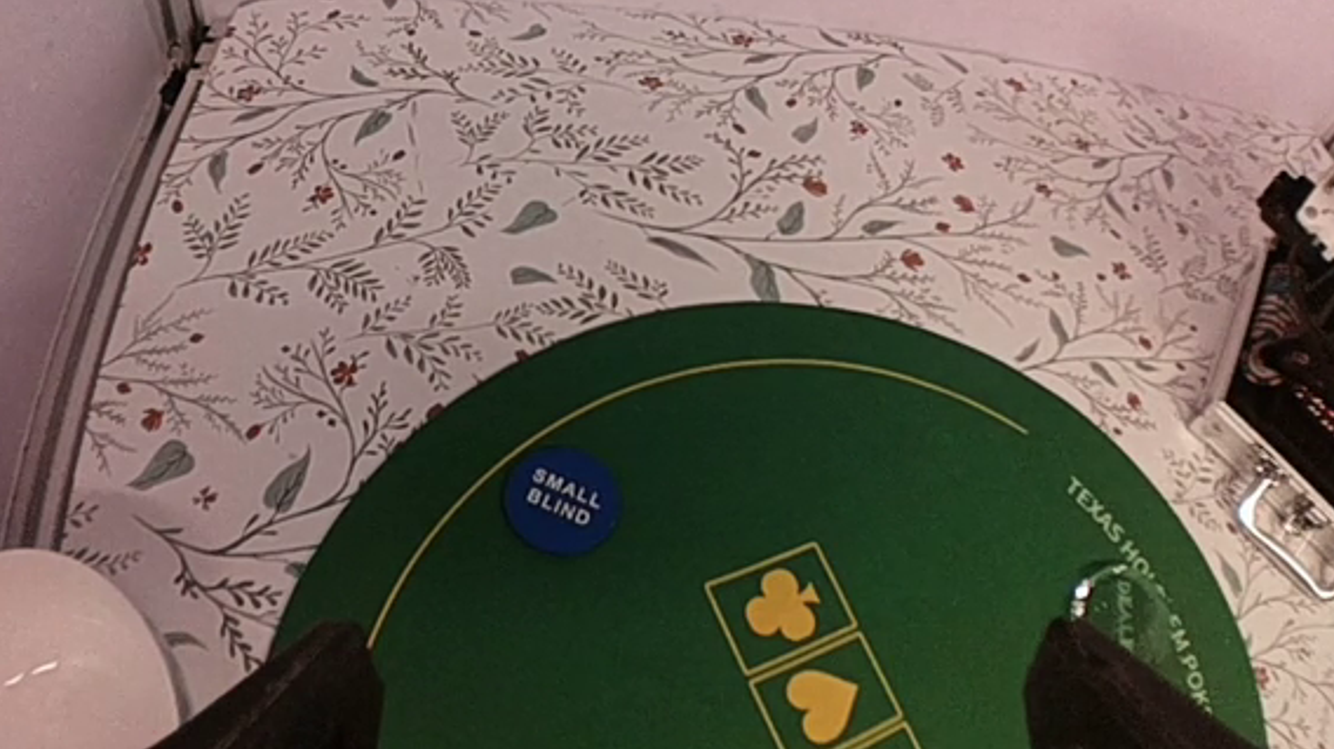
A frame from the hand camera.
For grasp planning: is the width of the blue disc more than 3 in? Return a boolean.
false

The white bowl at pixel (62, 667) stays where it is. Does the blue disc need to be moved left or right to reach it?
left

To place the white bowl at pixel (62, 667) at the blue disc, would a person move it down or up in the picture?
up

